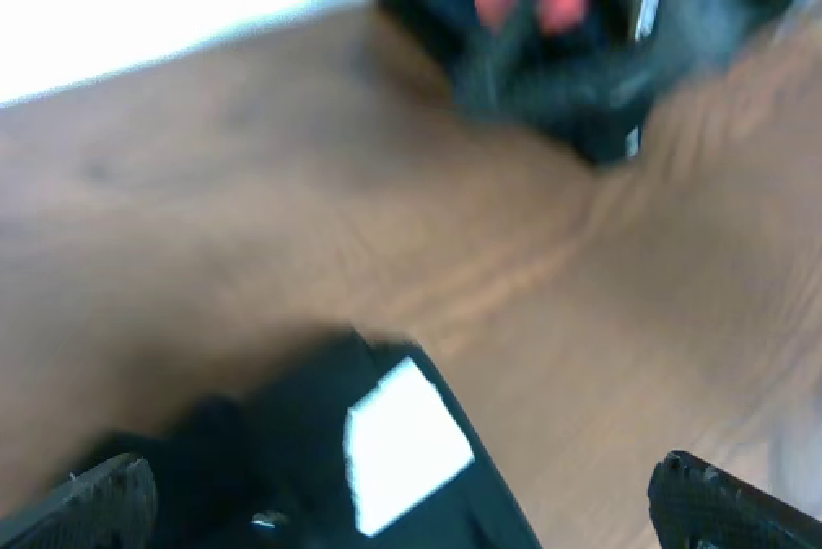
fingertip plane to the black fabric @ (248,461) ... 9.4 cm
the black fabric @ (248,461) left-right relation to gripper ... left
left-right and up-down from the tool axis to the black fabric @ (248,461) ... 6.5 cm left; 8.6 cm down
